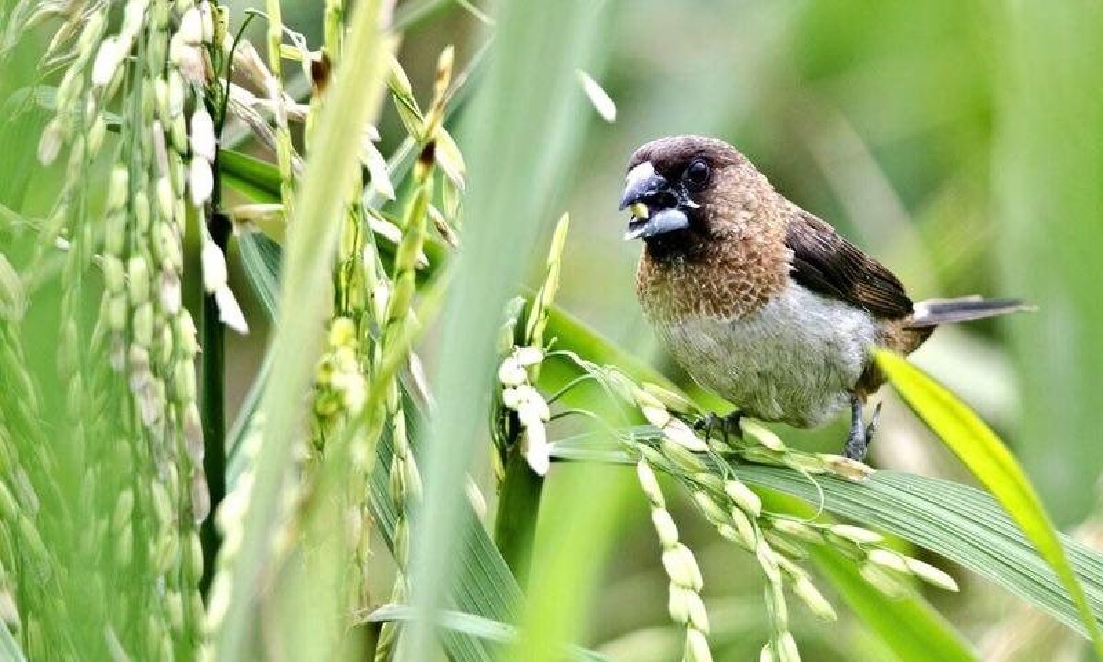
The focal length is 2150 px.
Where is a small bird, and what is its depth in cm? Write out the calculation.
Pixel: (767, 290)
Edge pixels: (626, 179), (883, 381)
Size in pixels = √((883 − 626)² + (381 − 179)²) = 327 px
Actual size ≈ 7.4 cm
Distance from the camera = focal length × actual size / size in pixels = 2150 × 7.4 / 327 = 48.7 cm
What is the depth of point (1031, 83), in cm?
42.2
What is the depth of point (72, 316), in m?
0.308
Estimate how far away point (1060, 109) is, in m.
0.418
